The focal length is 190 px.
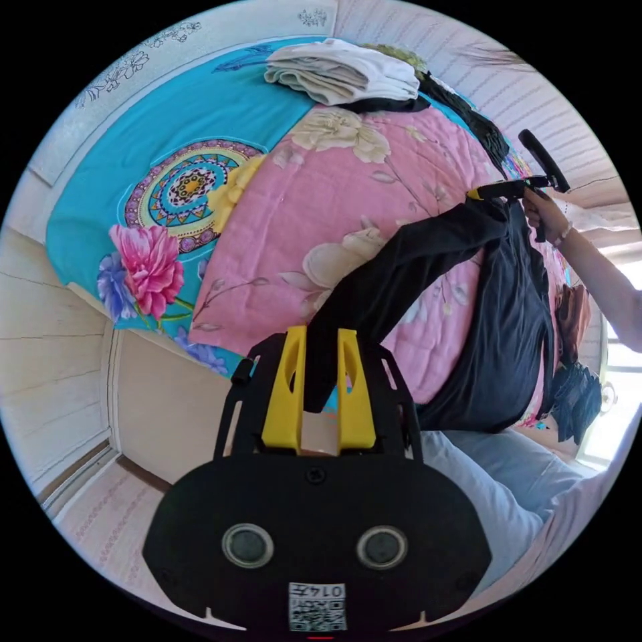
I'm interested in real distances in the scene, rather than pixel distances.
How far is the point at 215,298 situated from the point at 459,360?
34.5cm

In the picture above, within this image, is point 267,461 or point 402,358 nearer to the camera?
point 267,461

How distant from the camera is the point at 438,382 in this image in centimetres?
24.9

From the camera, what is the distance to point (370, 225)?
8.03 inches

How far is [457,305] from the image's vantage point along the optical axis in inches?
9.72

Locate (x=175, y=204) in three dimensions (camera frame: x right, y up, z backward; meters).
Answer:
(-0.197, 0.163, -0.167)

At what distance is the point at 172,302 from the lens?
0.579 ft

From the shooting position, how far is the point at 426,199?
9.13 inches

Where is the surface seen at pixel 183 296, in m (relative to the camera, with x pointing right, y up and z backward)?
(-0.162, 0.036, -0.179)

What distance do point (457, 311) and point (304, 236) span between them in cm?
24.6

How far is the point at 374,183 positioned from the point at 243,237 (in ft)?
0.61

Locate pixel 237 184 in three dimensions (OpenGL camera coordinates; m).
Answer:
(-0.109, 0.180, -0.180)

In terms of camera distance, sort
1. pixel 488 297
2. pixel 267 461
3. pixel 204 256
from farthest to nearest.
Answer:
pixel 488 297 > pixel 204 256 > pixel 267 461

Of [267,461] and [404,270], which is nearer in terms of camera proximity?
[267,461]

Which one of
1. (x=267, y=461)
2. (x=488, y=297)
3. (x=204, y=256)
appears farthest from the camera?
(x=488, y=297)

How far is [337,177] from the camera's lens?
0.640 ft

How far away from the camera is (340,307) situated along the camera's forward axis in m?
0.20

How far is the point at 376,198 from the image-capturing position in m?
0.21

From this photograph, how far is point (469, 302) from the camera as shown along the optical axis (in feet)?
0.84

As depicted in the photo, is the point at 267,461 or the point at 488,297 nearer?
the point at 267,461

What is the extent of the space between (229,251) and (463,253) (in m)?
0.33

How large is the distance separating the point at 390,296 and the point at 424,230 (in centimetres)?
11.2

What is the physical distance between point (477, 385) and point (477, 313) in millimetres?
123
